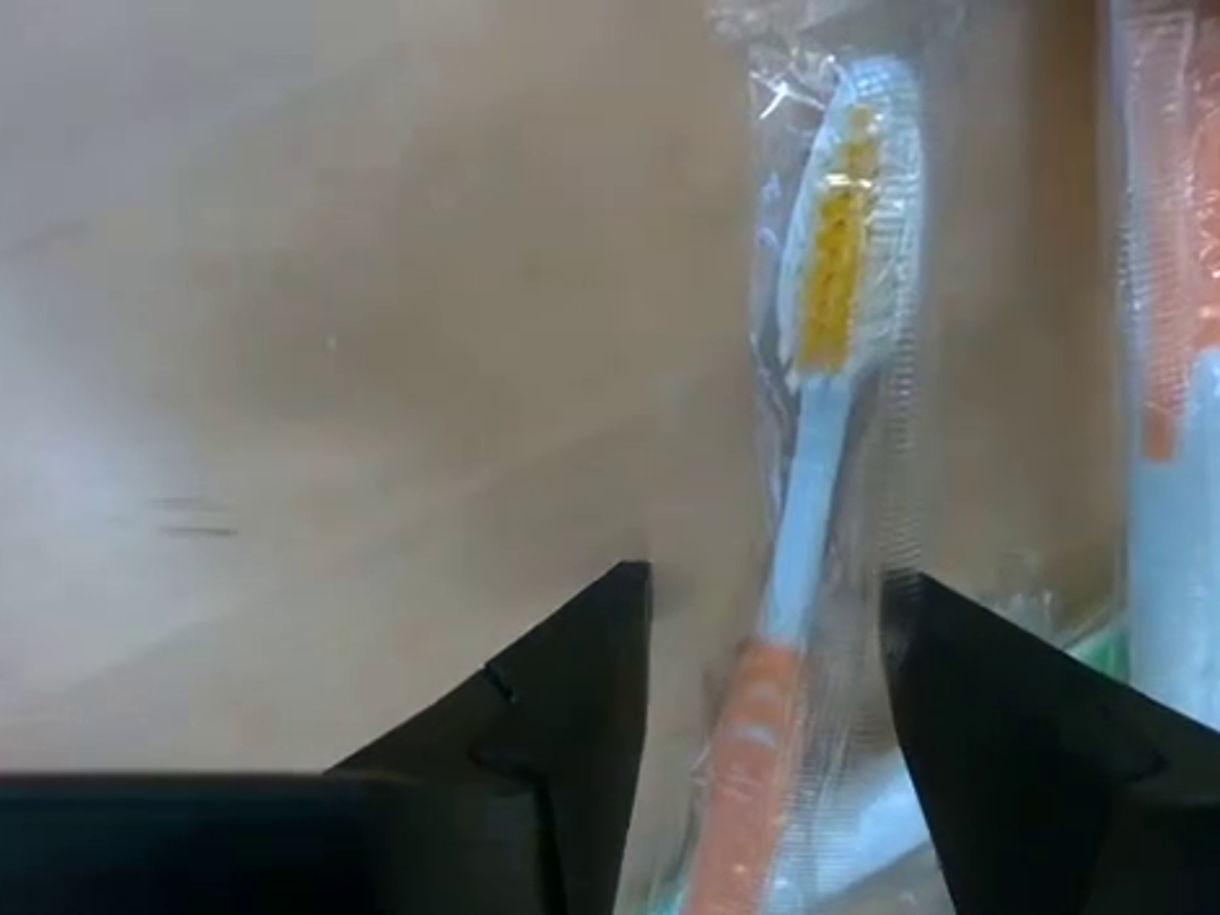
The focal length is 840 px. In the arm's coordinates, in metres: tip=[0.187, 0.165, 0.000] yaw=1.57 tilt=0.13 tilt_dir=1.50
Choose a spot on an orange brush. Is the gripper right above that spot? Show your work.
Orange brush: pixel (796, 522)
Going straight down, the gripper lands at: (767, 614)
Offset right in the picture: about 0.003 m
Offset up in the picture: about 0.014 m
Picture right, in the arm's axes = (cos(yaw), sin(yaw)) = (cos(1.57), sin(1.57)) = (0.001, 1.000)
Picture up, in the arm's axes = (-sin(yaw), cos(yaw)) = (-1.000, 0.001)
Move = offset right * picture right + offset up * picture up = 0.003 * (0.001, 1.000) + 0.014 * (-1.000, 0.001) = (-0.014, 0.003) m
Target = tip + move = (0.187, 0.165) + (-0.014, 0.003) = (0.173, 0.168) m
Distance to move = sqrt((-0.014)^2 + 0.003^2) = 0.014 m
Lined up (within 0.02 m)? 0.014 < 0.02, so yes
